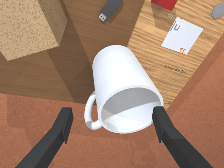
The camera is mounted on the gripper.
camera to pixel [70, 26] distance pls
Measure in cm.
19.9
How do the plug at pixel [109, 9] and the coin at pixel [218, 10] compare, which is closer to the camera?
plug
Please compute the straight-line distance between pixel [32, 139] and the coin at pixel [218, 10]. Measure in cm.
149.3
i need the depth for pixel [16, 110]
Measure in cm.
110.3
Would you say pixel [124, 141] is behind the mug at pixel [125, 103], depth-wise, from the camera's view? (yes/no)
Yes.
